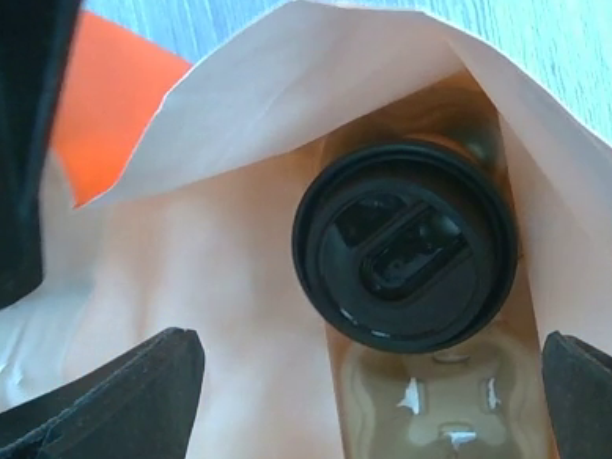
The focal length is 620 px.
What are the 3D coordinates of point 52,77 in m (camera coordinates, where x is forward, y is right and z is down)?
(0.094, -0.035, -0.021)

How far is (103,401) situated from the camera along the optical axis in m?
0.10

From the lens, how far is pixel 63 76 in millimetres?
95

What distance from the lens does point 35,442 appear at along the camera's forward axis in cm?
8.4

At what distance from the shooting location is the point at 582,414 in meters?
0.12

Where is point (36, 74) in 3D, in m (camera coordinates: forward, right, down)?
(0.092, -0.037, -0.021)

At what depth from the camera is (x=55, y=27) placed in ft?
0.28

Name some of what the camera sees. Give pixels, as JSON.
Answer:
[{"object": "tan moulded insert", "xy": [447, 440]}, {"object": "takeout coffee", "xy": [405, 249]}]

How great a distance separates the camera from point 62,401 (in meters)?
0.10

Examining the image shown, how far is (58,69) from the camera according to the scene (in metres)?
0.09

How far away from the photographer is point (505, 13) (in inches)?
12.75
